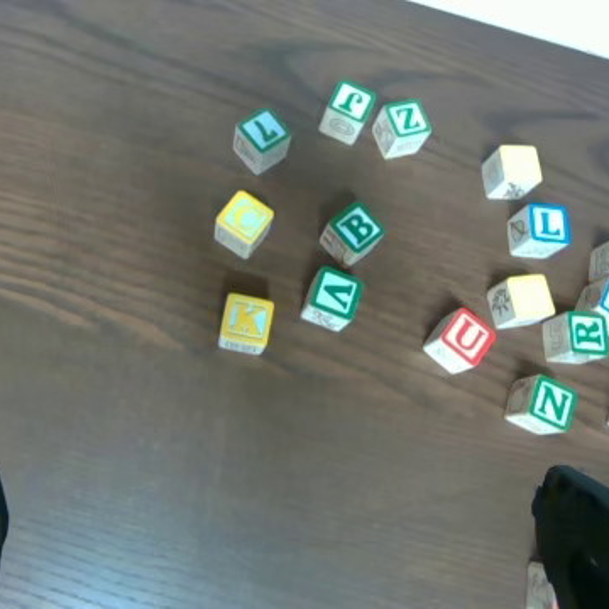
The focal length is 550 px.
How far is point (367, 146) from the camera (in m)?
0.433
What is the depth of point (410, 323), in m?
0.396
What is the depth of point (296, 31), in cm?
45.6
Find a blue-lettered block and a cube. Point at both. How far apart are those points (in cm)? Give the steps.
Blue-lettered block: at (538, 227), depth ≈ 39.7 cm
Cube: at (259, 137), depth ≈ 38.8 cm
Offset in the image plane ≈ 21.1 cm
Depth offset = 39.7 - 38.8 = 0.9 cm
Distance = √(offset in the image plane² + depth offset²) = √(21.1² + 0.9²) = 21.1 cm
